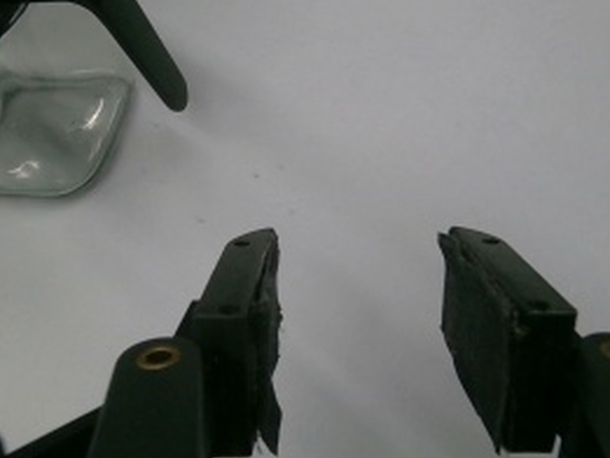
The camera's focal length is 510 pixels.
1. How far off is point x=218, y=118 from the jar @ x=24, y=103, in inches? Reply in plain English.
The direct distance between the jar @ x=24, y=103 and point x=218, y=118 works out to 4 in.
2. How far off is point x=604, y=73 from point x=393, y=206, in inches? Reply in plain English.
The direct distance between point x=393, y=206 and point x=604, y=73 works out to 4 in.
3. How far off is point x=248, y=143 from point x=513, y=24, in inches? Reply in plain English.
The direct distance between point x=513, y=24 and point x=248, y=143 works out to 5 in.
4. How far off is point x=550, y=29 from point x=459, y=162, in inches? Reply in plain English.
The direct distance between point x=459, y=162 and point x=550, y=29 works out to 3 in.
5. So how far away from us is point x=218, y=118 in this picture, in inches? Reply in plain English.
Measured from the camera, point x=218, y=118 is 8 in away.
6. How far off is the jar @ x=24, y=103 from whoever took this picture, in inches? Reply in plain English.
The z-distance from the camera to the jar @ x=24, y=103 is 9 in.
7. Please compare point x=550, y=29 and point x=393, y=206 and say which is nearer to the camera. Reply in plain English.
Between point x=550, y=29 and point x=393, y=206, the one that comes first in depth is point x=393, y=206.
